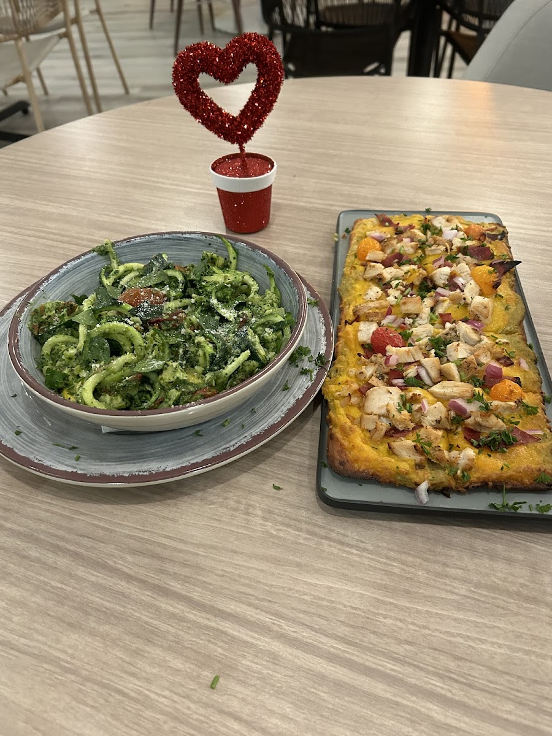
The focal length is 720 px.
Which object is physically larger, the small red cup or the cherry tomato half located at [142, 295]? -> The small red cup is the larger one.
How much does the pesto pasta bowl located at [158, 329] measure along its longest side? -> 19.6cm or so.
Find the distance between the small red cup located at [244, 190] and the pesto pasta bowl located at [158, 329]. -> It comes to 20.7cm.
